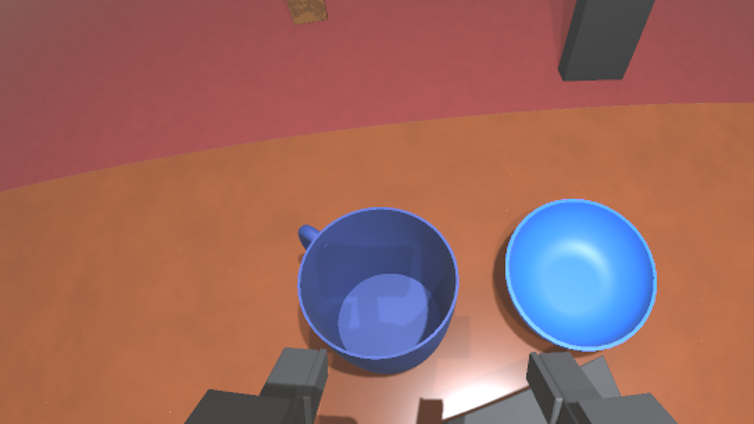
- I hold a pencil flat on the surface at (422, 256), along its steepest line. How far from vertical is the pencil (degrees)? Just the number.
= 3
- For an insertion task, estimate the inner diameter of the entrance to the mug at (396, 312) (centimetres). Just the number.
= 9.5
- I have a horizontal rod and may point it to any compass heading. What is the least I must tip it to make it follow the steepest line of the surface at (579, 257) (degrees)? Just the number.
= 2
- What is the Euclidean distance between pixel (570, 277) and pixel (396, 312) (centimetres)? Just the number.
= 15.1
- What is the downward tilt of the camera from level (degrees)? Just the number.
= 61
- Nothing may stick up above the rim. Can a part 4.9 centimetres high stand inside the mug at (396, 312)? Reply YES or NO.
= YES
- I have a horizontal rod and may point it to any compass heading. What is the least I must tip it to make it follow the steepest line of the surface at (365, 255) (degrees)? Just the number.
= 86
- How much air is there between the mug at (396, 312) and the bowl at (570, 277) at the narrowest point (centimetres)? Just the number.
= 4.5
